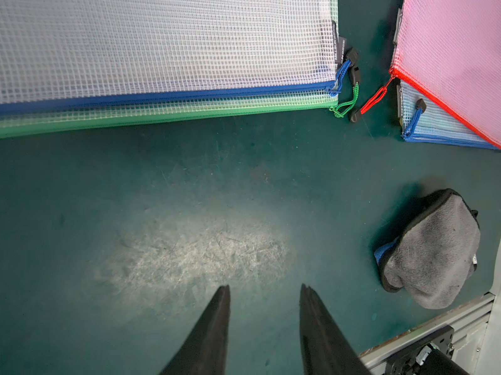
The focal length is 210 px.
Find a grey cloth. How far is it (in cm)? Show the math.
Pixel: (428, 264)
Opposite edges: (409, 293), (468, 208)
Size in the image = √((468 − 409)² + (293 − 208)²) = 103 px
Physical size ≈ 14.2 cm
Distance = focal length × physical size / size in the image = 210 × 14.2 / 103 = 29.0 cm
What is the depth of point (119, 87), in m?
0.135
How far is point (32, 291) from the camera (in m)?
0.140
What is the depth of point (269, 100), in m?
0.178
